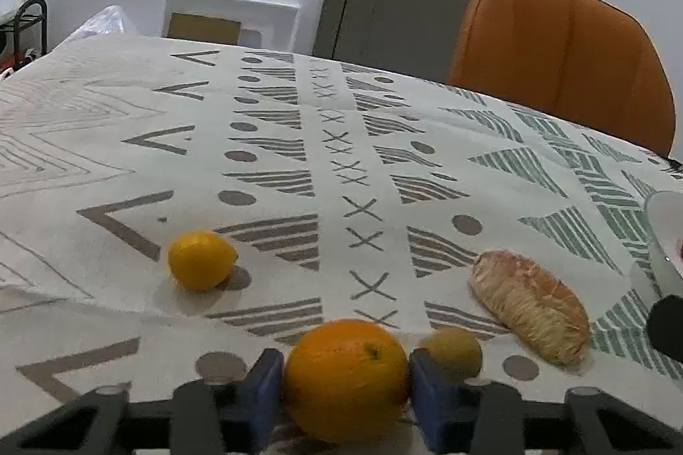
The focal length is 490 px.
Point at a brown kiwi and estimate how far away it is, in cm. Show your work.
Location: (451, 351)
Edges: (433, 330), (480, 370)
Apparent size = sqrt((480 - 433)^2 + (370 - 330)^2) = 62 px
Physical size ≈ 2.3 cm
Depth = focal length * physical size / apparent size = 490 * 2.3 / 62 = 18.2 cm
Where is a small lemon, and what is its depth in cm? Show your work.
Location: (201, 259)
Edges: (177, 236), (224, 283)
Apparent size = sqrt((224 - 177)^2 + (283 - 236)^2) = 66 px
Physical size ≈ 2.7 cm
Depth = focal length * physical size / apparent size = 490 * 2.7 / 66 = 20.0 cm
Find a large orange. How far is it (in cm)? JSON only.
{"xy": [345, 378], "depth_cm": 12.9}
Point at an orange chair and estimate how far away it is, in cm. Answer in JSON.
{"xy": [562, 57], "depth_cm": 73.7}
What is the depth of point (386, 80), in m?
0.457
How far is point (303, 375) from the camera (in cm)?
13.2
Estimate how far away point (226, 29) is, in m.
1.482
